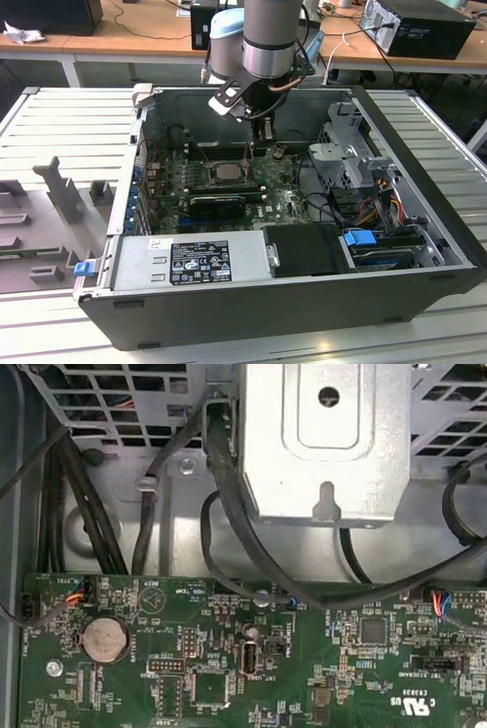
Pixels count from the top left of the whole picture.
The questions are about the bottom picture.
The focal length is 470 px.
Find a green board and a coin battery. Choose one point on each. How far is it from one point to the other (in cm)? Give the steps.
Green board: pixel (175, 606), depth ≈ 21.6 cm
Coin battery: pixel (104, 637), depth ≈ 21.0 cm
Difference across the image ≈ 3.5 cm
Depth difference = 21.6 - 21.0 = 0.6 cm
Total distance = √(difference across the image² + depth difference²) = √(3.5² + 0.6²) = 3.6 cm
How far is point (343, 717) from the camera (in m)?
0.21
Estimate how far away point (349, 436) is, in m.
0.14
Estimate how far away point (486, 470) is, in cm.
23.2
